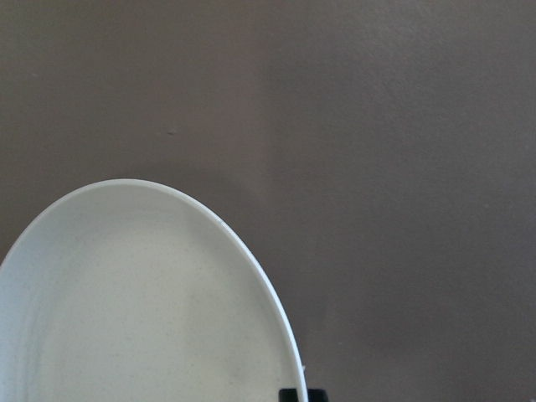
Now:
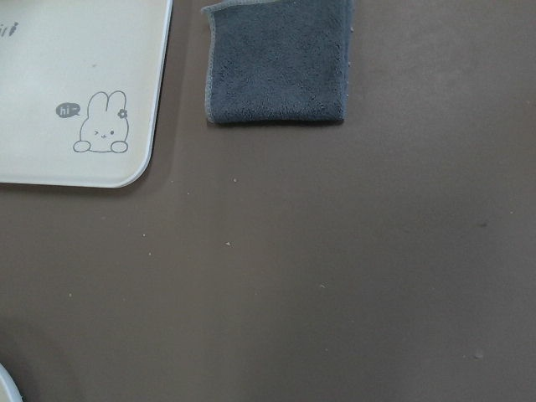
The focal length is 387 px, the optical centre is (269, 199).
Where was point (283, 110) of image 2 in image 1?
out of view
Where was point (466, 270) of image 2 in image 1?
[179, 43]
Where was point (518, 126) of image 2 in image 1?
out of view
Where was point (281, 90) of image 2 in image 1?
out of view
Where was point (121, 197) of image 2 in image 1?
out of view
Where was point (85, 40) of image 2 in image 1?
out of view
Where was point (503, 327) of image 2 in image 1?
[207, 98]
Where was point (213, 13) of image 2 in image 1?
out of view
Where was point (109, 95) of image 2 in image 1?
out of view
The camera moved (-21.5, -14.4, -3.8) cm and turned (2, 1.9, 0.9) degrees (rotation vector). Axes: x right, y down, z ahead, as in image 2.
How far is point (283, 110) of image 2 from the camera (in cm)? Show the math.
Match in image 1: out of view, so can't triangulate
Depth ~ 33.1 cm
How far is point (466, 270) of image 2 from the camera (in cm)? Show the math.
Match in image 1: (179, 43)
Lens distortion: small
Corrected for the turn = (179, 43) rotated by (-2, -1.9, -0.9) degrees = (164, 59)
Parallax in x = 164 - 466 = -302 px
Pixels from centre = 164 - 269 = -105 px
Depth = (focal length * move right - pixels from centre * move ahead) / parallax = (387 * (-21.5) - (-105) * (-3.8)) / (-302) = (-8320.5 - 399) / (-302) = -8719.5 / (-302) = 28.9 cm
